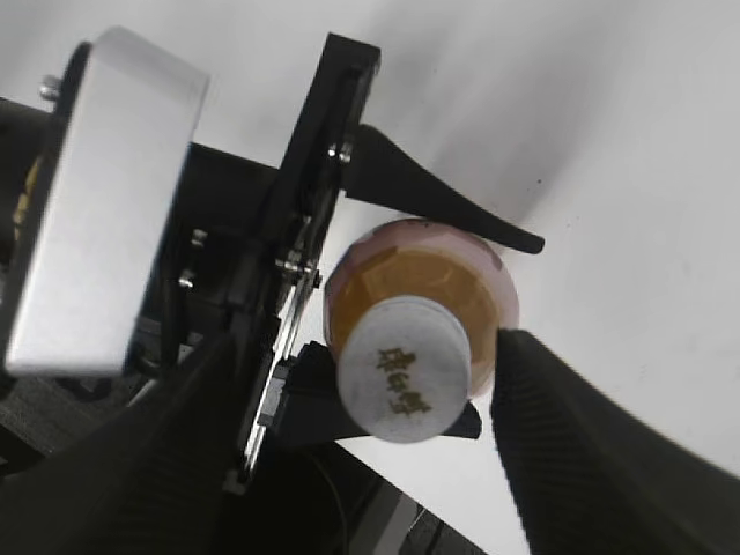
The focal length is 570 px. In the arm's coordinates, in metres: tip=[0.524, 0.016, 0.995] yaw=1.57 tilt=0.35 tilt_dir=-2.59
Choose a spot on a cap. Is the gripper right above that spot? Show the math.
Cap: pixel (401, 368)
Going straight down, the gripper lands at: (370, 370)
Offset right in the image ≈ 0.007 m
Offset up in the image ≈ 0.001 m
Image right, in the arm's axes = (cos(yaw), sin(yaw)) = (cos(1.57), sin(1.57)) = (0.001, 1.000)
Image up, in the arm's axes = (-sin(yaw), cos(yaw)) = (-1.000, 0.001)
Move = offset right × image right + offset up × image up = 0.007 × (0.001, 1.000) + 0.001 × (-1.000, 0.001) = (-0.001, 0.007) m
New position = tip + move = (0.524, 0.016) + (-0.001, 0.007) = (0.523, 0.023) m
Length of the move = √((-0.001)² + 0.007²) = 0.007 m
Lined up (within 0.02 m)? 0.007 < 0.02, so yes
